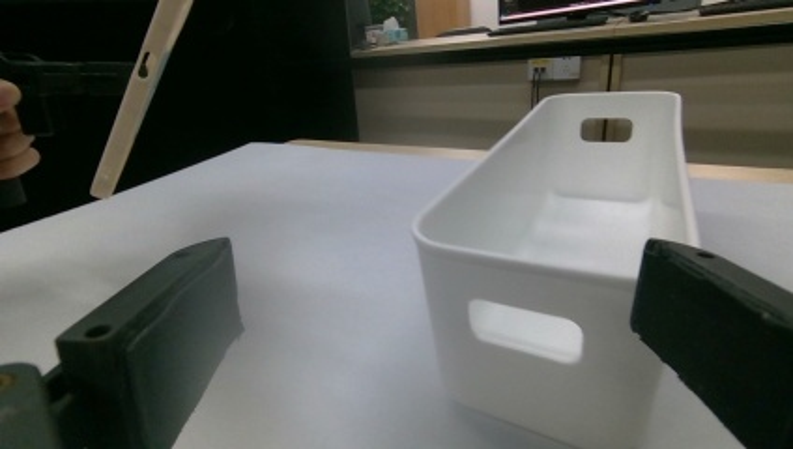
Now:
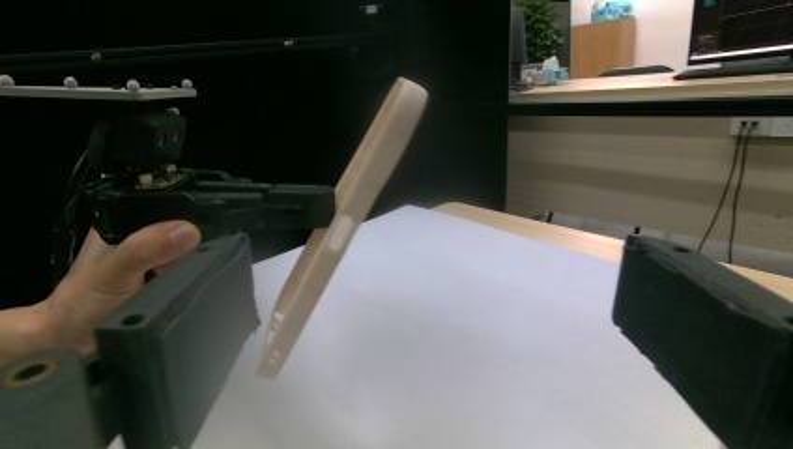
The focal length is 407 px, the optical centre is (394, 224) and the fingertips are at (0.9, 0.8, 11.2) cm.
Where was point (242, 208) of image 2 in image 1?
[59, 73]
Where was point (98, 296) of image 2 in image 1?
out of view
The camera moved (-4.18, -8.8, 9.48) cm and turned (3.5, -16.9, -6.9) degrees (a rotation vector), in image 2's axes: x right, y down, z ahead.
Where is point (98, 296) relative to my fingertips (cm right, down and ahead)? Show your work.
Match in image 1: out of view, so can't triangulate
Depth ≈ 22.8 cm
Right of the camera ≈ -16.8 cm
Down from the camera ≈ 4.1 cm
Offset = (right, down, depth) − fingertips = (-16.8, 4.1, 22.8) − (0.9, 0.8, 11.2) = (-17.7, 3.3, 11.6) cm
Between the fingers? no
